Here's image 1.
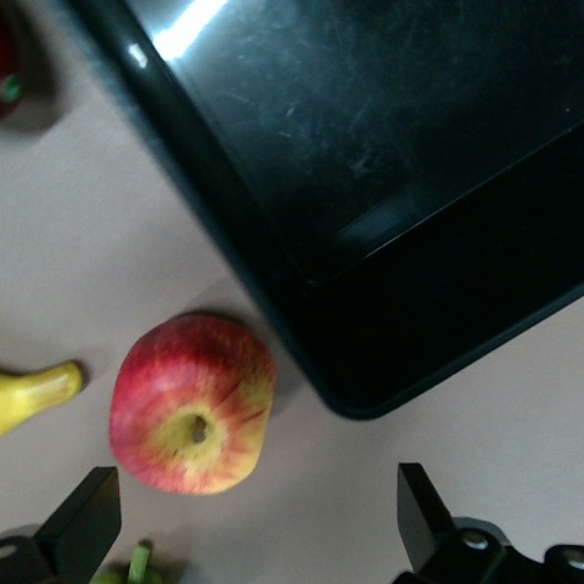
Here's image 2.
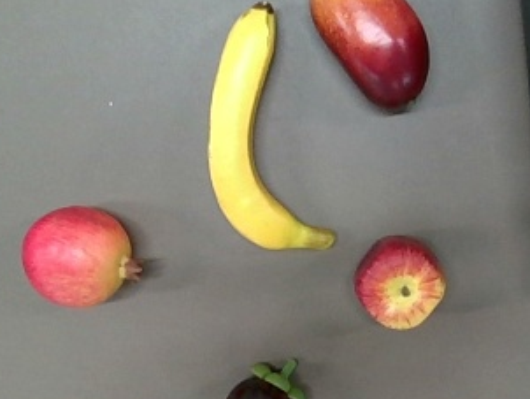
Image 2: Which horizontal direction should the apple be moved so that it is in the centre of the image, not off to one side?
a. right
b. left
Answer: b
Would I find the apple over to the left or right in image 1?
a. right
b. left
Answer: b
